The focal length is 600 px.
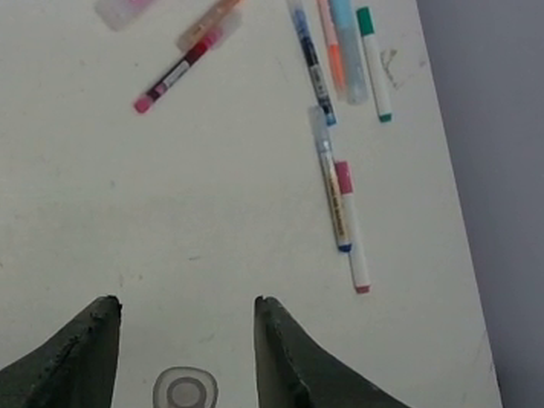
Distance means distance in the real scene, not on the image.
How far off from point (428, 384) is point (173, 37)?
41.4cm

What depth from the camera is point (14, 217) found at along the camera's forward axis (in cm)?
34.5

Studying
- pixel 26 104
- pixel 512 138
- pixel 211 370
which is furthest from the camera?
pixel 512 138

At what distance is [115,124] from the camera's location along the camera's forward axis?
15.98 inches

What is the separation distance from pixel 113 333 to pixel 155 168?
295 millimetres

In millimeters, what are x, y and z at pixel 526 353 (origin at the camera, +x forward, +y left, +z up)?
(726, -301, -178)

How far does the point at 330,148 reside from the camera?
1.829 feet

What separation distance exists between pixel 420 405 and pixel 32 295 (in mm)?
405

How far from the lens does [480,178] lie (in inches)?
29.46

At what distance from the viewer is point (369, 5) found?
65.5 cm

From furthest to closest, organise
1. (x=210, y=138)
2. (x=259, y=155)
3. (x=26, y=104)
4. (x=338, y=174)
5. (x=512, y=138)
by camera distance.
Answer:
1. (x=512, y=138)
2. (x=338, y=174)
3. (x=259, y=155)
4. (x=210, y=138)
5. (x=26, y=104)

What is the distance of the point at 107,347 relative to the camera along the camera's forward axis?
0.417 feet

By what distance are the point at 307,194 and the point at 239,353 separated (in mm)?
158

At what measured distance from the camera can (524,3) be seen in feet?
2.298

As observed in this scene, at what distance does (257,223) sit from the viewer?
482mm

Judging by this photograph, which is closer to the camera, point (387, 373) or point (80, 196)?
point (80, 196)

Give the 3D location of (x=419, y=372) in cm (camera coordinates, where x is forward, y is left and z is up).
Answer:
(59.9, -14.5, -16.6)

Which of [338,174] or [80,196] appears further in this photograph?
[338,174]

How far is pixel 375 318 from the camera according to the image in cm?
56.5

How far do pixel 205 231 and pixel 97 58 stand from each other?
0.478ft

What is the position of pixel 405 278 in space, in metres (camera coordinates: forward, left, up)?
(0.610, -0.133, -0.075)

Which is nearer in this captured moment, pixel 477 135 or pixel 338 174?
pixel 338 174

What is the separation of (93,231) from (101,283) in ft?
0.112
